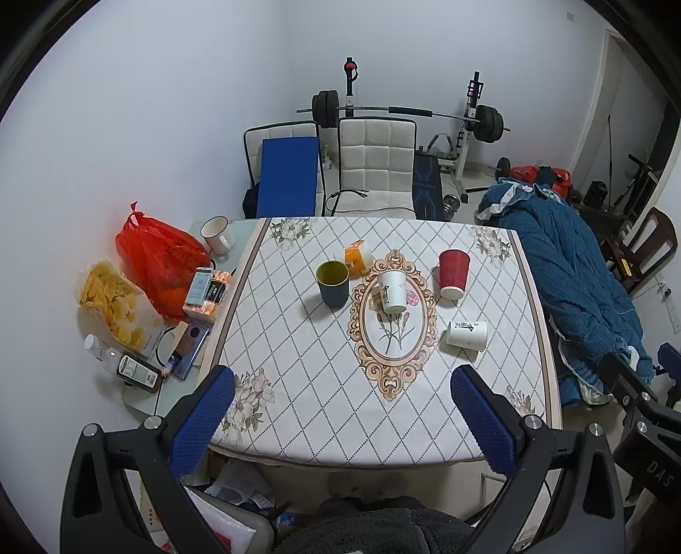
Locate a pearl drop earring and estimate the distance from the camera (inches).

pearl drop earring not visible

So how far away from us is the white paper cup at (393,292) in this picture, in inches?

23.3

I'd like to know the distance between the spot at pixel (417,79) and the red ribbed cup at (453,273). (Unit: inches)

77.3

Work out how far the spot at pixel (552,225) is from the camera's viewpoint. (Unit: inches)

49.8

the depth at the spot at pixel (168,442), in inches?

2.5

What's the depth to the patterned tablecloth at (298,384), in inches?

21.4

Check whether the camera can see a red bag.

yes

